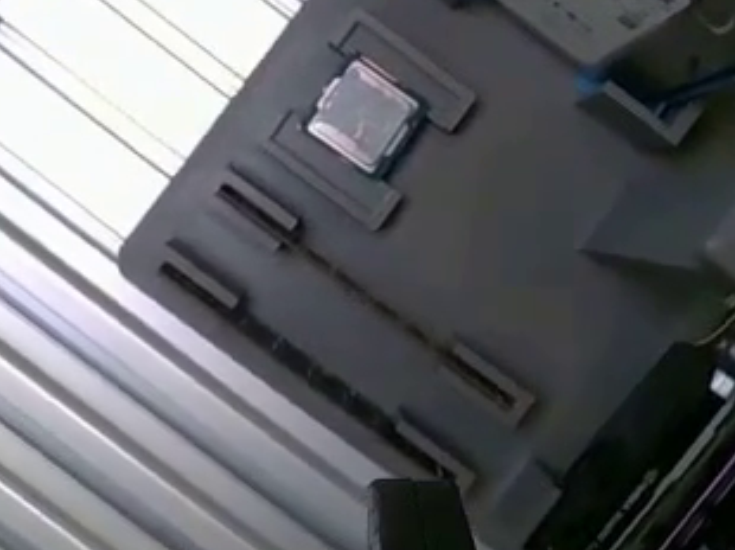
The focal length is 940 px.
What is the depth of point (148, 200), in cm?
36.7
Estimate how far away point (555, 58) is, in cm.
36.2
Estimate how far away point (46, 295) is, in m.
0.367
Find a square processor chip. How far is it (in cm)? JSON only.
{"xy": [363, 117], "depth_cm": 35.1}
